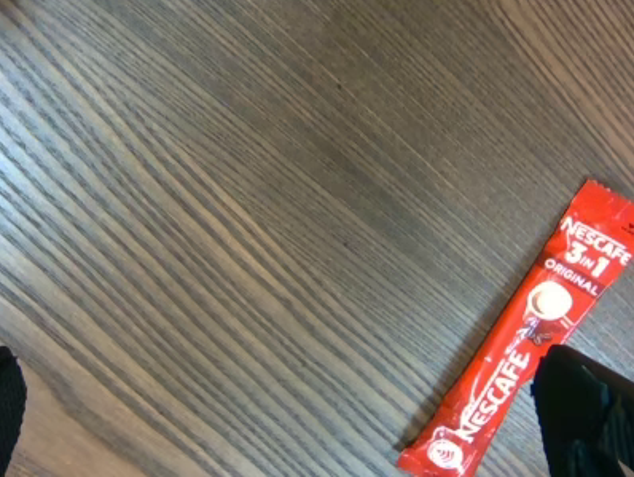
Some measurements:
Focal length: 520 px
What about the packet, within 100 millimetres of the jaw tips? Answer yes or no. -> no
